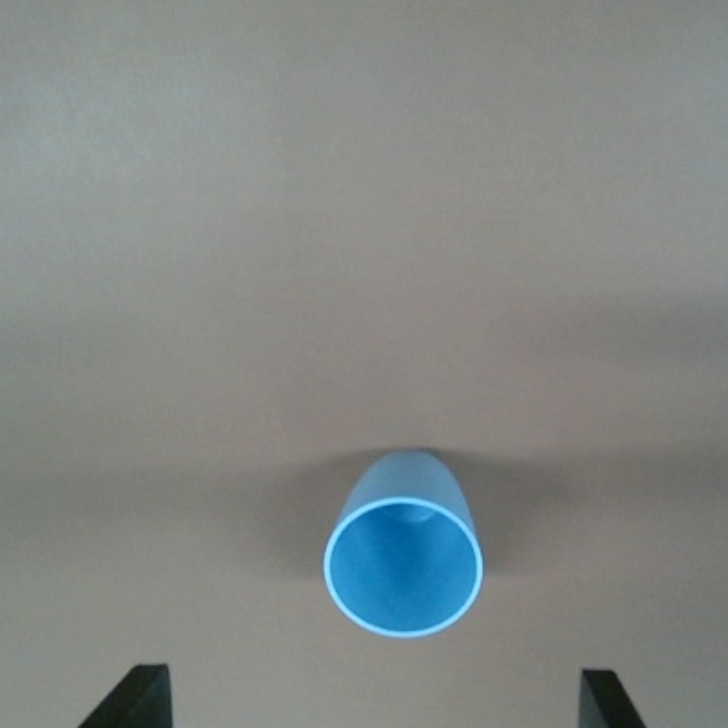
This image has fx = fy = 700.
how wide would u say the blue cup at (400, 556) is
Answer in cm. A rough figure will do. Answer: About 8 centimeters
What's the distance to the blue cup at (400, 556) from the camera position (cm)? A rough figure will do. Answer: About 42 centimeters
